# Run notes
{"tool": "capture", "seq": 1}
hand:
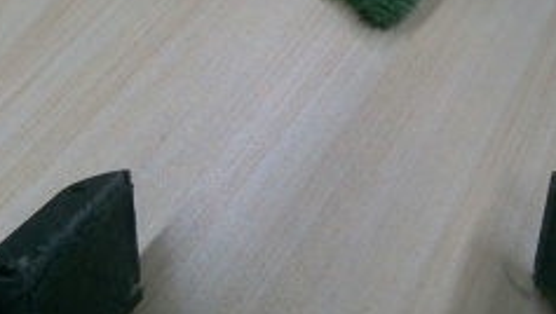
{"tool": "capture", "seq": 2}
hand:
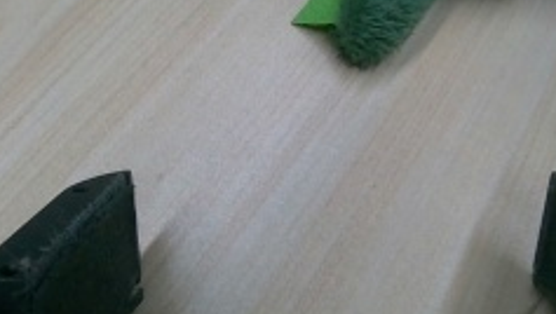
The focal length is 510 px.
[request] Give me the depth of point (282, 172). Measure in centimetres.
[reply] 11.4
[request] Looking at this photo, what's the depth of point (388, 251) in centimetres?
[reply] 10.4
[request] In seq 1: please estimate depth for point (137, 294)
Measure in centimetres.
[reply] 9.8
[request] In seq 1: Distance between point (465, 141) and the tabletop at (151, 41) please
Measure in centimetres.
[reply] 8.3
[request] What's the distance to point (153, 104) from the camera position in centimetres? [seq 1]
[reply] 12.4
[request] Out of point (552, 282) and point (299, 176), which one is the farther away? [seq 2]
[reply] point (299, 176)
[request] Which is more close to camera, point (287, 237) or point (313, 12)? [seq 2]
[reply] point (287, 237)
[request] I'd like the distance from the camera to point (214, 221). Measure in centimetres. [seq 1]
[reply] 10.9
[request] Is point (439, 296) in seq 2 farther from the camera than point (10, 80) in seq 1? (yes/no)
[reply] No
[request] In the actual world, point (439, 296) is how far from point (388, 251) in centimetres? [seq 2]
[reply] 1.3
